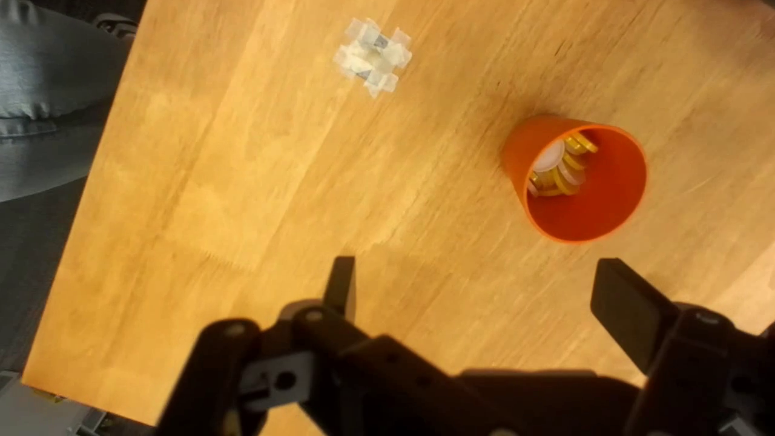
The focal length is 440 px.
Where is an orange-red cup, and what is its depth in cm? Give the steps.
Pixel: (579, 217)
Opposite edges: (560, 241), (582, 121)
Apparent size = √((582 − 560)² + (241 − 121)²) = 122 px
Physical size ≈ 7.7 cm
Distance from the camera = focal length × physical size / apparent size = 440 × 7.7 / 122 = 27.8 cm
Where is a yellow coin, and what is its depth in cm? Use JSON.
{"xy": [590, 146], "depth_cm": 29.6}
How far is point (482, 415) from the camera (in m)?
0.07
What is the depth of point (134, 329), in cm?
40.1
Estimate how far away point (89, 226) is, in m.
0.36
